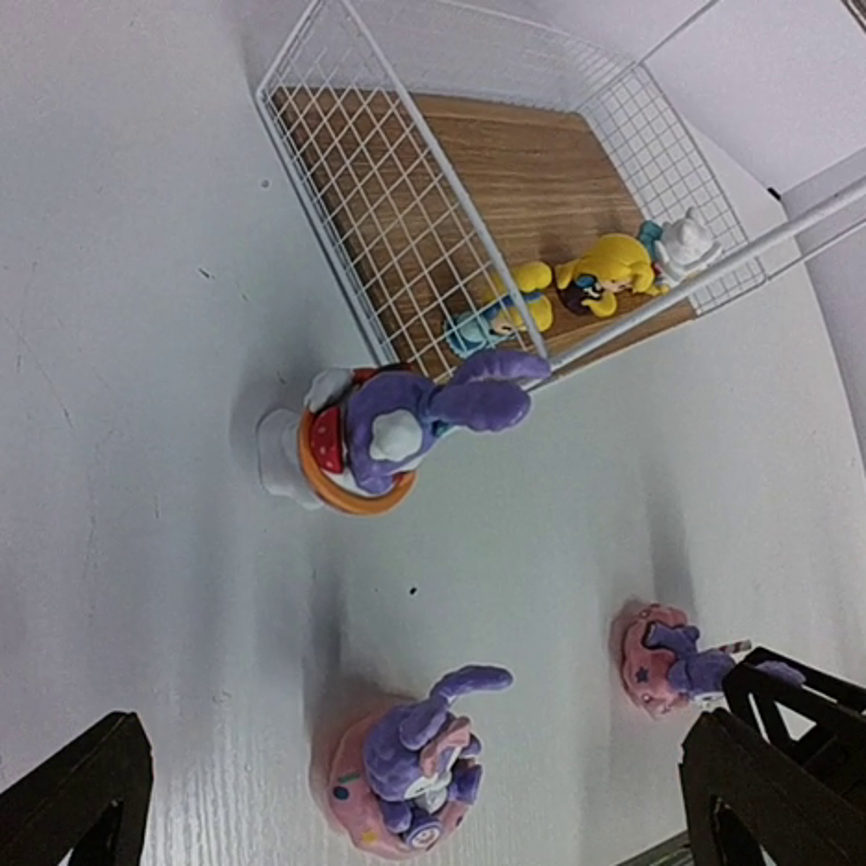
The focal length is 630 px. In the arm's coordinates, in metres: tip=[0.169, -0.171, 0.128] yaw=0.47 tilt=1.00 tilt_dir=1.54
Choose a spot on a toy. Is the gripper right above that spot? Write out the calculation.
Toy: at (348, 454)
Where the gripper would land: (190, 707)
Offset right in the image: about 0.028 m
Offset up in the image: about 0.081 m
Image right, in the arm's axes = (cos(yaw), sin(yaw)) = (cos(0.47), sin(0.47)) = (0.892, 0.453)
Image up, in the arm's axes = (-sin(yaw), cos(yaw)) = (-0.453, 0.892)
Move = offset right * image right + offset up * image up = 0.028 * (0.892, 0.453) + 0.081 * (-0.453, 0.892) = (-0.012, 0.085) m
Goal = tip + move = (0.169, -0.171) + (-0.012, 0.085) = (0.157, -0.086) m
Length of the move = sqrt((-0.012)^2 + 0.085^2) = 0.086 m
Lined up (within 0.02 m)? 0.086 >= 0.02, so no
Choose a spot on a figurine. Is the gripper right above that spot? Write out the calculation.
Figurine: at (476, 332)
Where the gripper would land: (190, 707)
Offset right in the image: about 0.103 m
Offset up in the image: about 0.163 m
Image right, in the arm's axes = (cos(yaw), sin(yaw)) = (cos(0.47), sin(0.47)) = (0.892, 0.453)
Image up, in the arm's axes = (-sin(yaw), cos(yaw)) = (-0.453, 0.892)
Move = offset right * image right + offset up * image up = 0.103 * (0.892, 0.453) + 0.163 * (-0.453, 0.892) = (0.018, 0.192) m
Goal = tip + move = (0.169, -0.171) + (0.018, 0.192) = (0.187, 0.021) m
Length of the move = sqrt(0.018^2 + 0.192^2) = 0.193 m
Lined up (within 0.02 m)? 0.193 >= 0.02, so no
